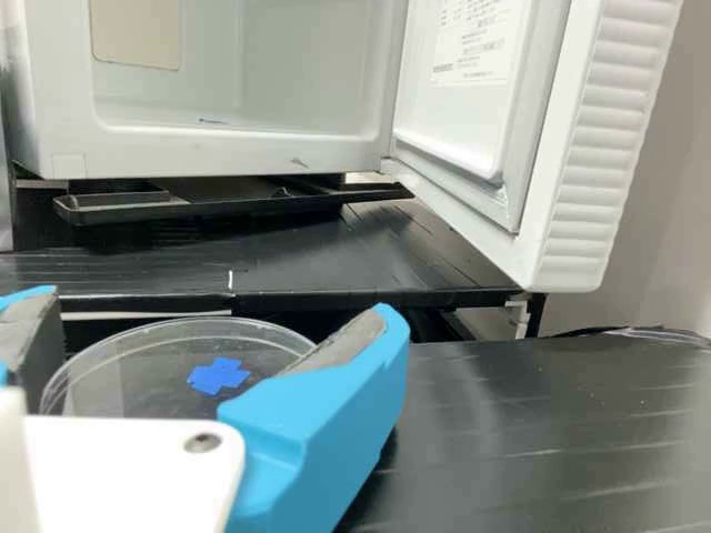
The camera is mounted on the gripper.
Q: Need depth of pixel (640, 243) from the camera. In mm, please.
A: 319 mm
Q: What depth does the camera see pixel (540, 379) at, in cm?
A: 20.7 cm
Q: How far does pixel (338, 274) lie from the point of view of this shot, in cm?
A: 31.6 cm
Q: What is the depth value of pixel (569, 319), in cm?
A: 37.9 cm
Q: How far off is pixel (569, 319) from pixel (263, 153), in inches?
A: 11.3 in
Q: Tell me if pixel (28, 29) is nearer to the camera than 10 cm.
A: nope
